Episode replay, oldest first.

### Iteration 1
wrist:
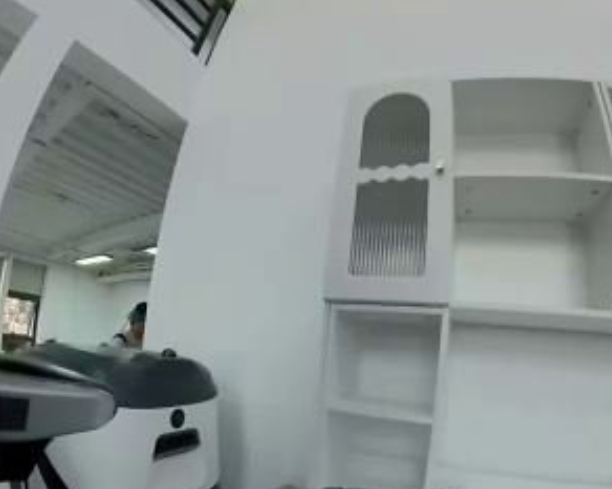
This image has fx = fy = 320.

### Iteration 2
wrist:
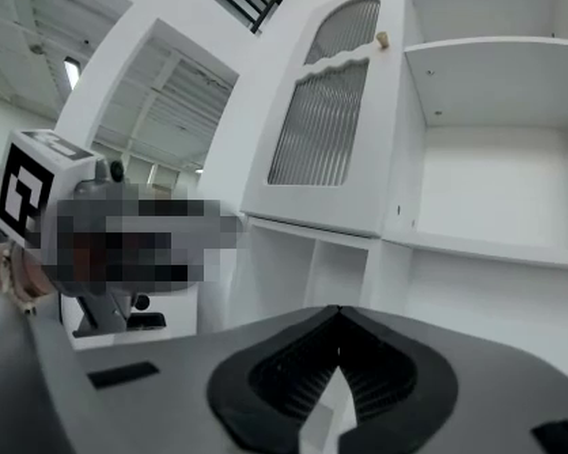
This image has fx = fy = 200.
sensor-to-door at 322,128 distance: 1.0 ft
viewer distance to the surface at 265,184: 1.3 ft
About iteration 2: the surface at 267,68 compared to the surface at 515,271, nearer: the surface at 515,271
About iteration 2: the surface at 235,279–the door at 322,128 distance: 1.1 ft
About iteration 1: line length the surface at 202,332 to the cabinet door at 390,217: 3.1 ft
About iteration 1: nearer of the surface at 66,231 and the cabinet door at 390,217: the cabinet door at 390,217
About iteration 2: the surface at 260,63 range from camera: 4.0 ft
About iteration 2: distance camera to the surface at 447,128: 1.2 ft
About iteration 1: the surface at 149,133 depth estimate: 7.3 ft
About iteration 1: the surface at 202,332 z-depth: 4.2 ft
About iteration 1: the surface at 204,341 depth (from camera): 4.1 ft
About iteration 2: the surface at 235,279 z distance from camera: 1.4 ft
